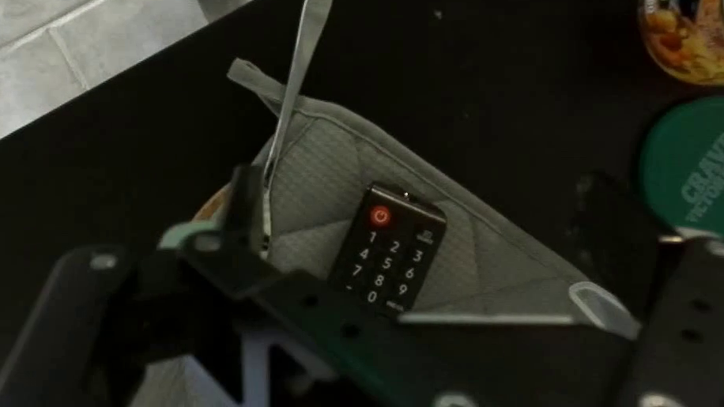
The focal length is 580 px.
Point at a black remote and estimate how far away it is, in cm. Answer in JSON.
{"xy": [398, 226], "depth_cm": 27.0}
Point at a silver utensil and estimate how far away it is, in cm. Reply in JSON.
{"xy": [318, 2], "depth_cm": 29.6}
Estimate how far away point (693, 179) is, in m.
0.323
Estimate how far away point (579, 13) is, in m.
0.312
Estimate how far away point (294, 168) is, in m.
0.288
